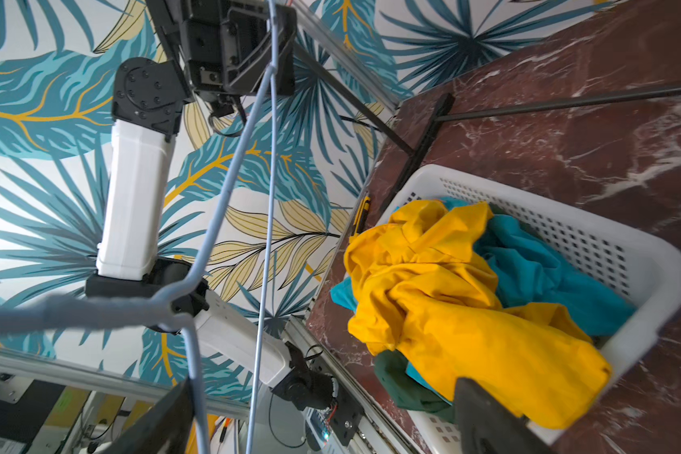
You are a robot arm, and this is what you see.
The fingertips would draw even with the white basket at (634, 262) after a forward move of 14.3cm.
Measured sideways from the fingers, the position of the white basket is 27.1cm to the right.
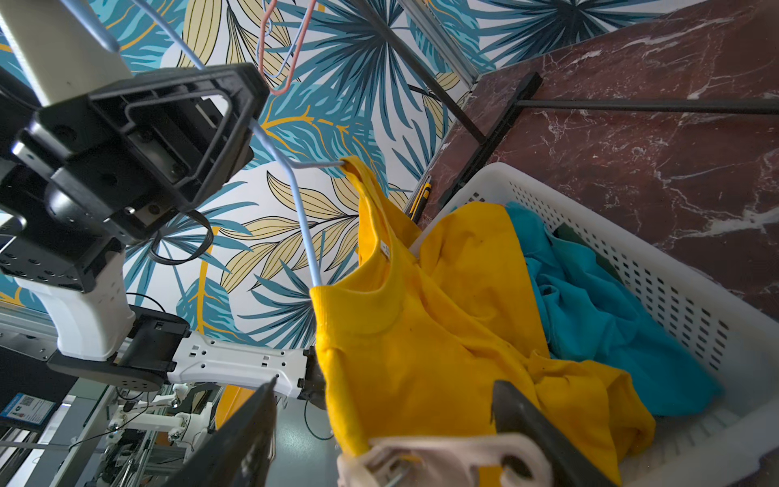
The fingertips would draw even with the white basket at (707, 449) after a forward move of 3.1cm.
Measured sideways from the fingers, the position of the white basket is 18.9cm to the right.
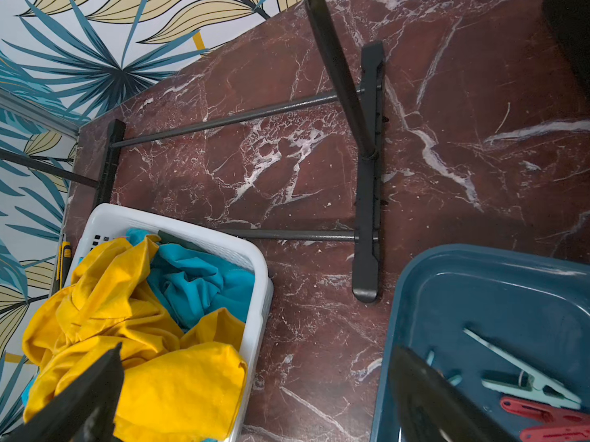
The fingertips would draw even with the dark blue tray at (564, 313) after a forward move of 10.8cm.
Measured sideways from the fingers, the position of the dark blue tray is 26.2cm to the right.
